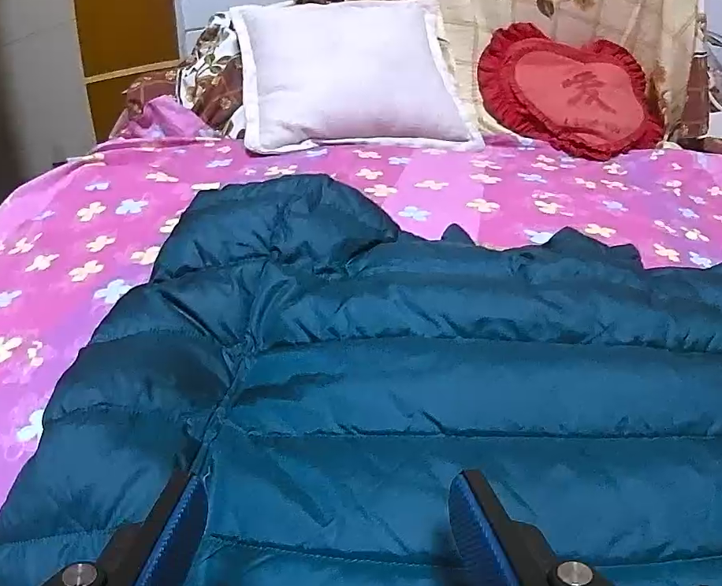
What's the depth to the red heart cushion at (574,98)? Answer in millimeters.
934 mm
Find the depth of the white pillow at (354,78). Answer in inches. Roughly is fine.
31 in
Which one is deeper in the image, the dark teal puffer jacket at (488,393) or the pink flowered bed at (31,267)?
the pink flowered bed
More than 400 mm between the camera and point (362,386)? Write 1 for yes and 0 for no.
0
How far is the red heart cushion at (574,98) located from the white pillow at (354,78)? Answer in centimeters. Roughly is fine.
50 cm
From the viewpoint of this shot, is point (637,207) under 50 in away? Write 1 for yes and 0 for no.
1
